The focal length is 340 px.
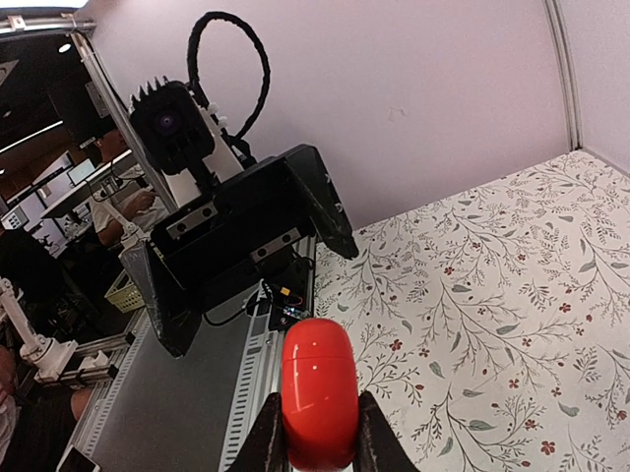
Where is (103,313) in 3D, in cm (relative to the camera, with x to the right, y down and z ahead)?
(-208.5, 77.8, 278.5)

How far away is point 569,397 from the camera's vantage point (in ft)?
0.884

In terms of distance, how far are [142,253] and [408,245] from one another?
1.751 ft

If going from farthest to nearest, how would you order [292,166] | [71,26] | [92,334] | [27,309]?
[92,334], [27,309], [71,26], [292,166]

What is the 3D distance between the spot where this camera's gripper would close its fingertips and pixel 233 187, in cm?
14.4

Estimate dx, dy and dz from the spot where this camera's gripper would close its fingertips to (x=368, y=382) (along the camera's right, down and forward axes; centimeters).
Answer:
(6.9, 14.8, 32.8)

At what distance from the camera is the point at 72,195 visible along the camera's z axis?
779 mm

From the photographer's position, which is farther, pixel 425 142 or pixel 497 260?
pixel 425 142

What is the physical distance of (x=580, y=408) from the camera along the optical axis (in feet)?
0.827

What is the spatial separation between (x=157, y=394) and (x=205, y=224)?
0.519 metres

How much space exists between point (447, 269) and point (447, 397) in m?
0.236

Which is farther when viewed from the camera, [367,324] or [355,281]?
[355,281]

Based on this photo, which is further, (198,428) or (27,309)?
(27,309)

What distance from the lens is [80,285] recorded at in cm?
296.7

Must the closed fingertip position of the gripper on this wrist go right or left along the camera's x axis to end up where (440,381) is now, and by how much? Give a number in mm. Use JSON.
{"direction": "right", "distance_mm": 155}

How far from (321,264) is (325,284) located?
7.1 cm

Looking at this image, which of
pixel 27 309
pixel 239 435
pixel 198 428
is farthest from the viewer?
pixel 27 309

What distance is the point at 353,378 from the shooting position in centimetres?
8.0

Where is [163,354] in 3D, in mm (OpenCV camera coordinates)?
(-334, 265, 654)

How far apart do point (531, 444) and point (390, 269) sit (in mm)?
389

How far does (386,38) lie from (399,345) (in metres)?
0.581

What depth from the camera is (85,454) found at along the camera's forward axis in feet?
1.505

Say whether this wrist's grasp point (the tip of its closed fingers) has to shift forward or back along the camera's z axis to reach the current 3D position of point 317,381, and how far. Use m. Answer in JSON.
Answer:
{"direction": "back", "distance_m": 0.018}

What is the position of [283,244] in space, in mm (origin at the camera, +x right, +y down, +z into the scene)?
(-22, 7, 231)

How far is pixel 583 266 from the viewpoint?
1.294 feet

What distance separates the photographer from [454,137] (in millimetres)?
706

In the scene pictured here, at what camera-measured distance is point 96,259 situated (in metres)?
3.300
